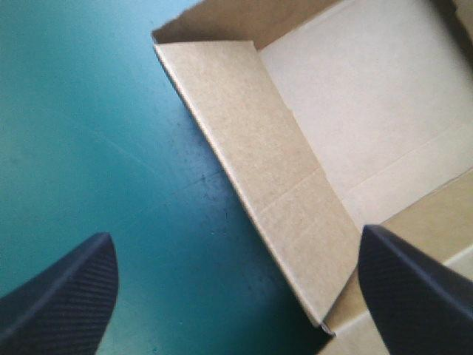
Query: How far into the scene is the box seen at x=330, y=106, counting from the camera? Reply in plain English.
Result: Depth: 0.310 m.
Query: Up or down, and how much, to bring the fingers in line with the box in the wrist camera picture? Reply in plain English.
Result: Estimate: 0.004 m up.
Query: Should the hand be moved left or right to match up with the box? Reply in plain English.
Result: right
